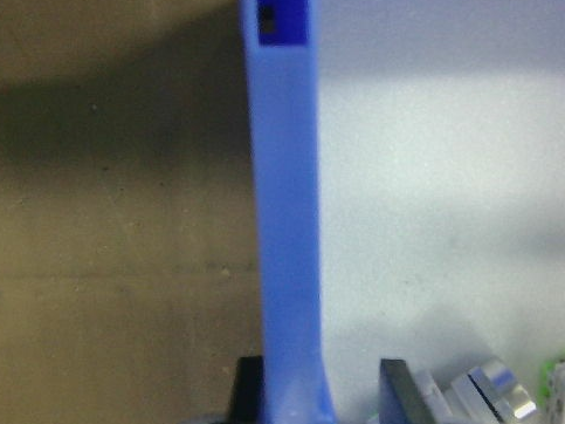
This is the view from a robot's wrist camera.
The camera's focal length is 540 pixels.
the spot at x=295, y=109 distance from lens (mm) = 87
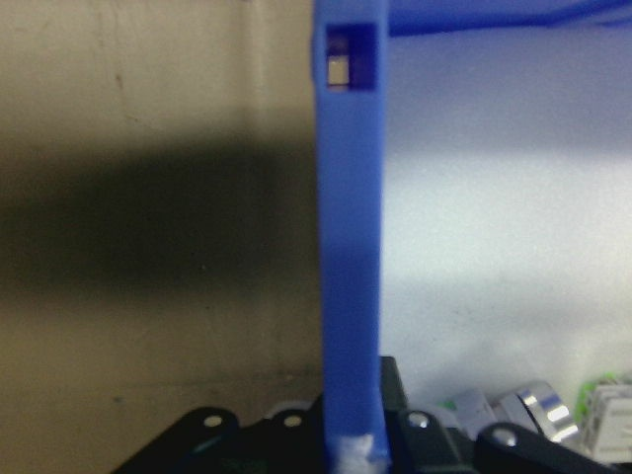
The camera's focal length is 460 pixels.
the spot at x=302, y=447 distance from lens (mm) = 104
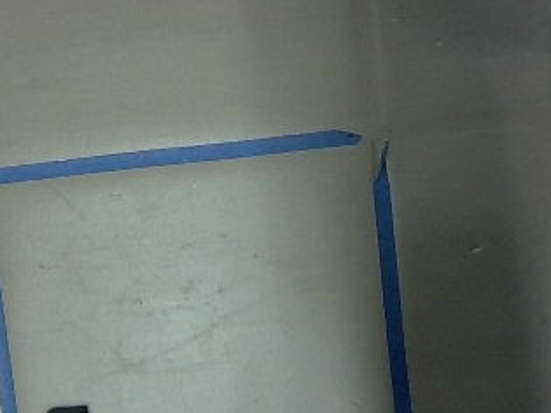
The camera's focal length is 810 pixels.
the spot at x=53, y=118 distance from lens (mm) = 476
